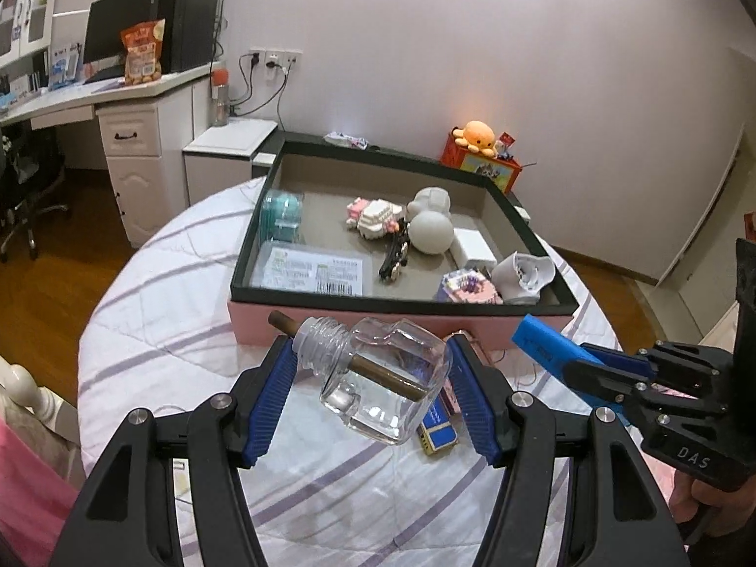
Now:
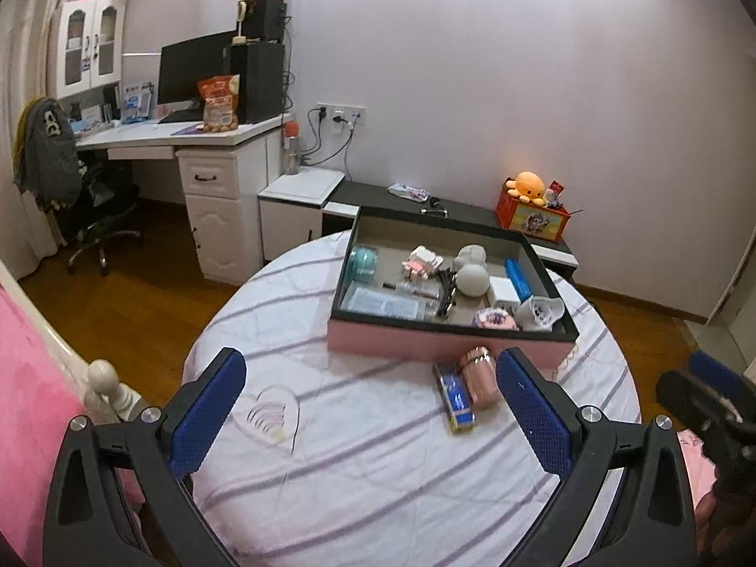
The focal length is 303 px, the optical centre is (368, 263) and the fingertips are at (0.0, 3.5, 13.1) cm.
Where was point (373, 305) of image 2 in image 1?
[298, 271]
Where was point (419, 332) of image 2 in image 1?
[368, 314]
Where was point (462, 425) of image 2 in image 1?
[441, 446]
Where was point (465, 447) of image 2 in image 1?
[447, 475]
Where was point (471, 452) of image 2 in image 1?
[455, 482]
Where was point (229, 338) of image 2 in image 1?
[109, 334]
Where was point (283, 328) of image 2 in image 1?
[177, 315]
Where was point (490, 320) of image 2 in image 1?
[464, 288]
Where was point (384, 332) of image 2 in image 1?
[315, 315]
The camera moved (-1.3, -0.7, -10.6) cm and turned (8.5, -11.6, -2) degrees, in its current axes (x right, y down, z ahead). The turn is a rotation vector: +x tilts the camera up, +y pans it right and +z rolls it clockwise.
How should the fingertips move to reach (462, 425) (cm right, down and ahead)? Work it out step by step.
Same point in image 1: (441, 446)
Lens distortion: significant, but it mostly cancels in the depth
Corrected for the turn = (441, 446) rotated by (-8.5, 11.6, 2) degrees = (515, 536)
Shift in y = 536 - 425 = 111 px
Pixels from centre = 536 - 263 = 273 px
Depth = (focal length * move down - pixels from centre * move ahead) / shift = (303 * (-0.7) - 273 * (-10.6)) / 111 = (-212.1 - (-2893.8)) / 111 = 2681.7 / 111 = 24.2 cm
Right of the camera ≈ 8.7 cm
Down from the camera ≈ 15.0 cm
Offset = (right, down, depth) - fingertips = (8.7, 15.0, 24.2) - (0.0, 3.5, 13.1) = (8.7, 11.5, 11.1) cm
Between the fingers? no
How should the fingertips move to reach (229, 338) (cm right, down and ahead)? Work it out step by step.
Same point in image 1: (109, 334)
Lens distortion: too large to triangulate
Depth ≈ 29.7 cm
Right of the camera ≈ -15.0 cm
Down from the camera ≈ 8.1 cm
Offset = (right, down, depth) - fingertips = (-15.0, 8.1, 29.7) - (0.0, 3.5, 13.1) = (-15.0, 4.6, 16.6) cm
Between the fingers? no
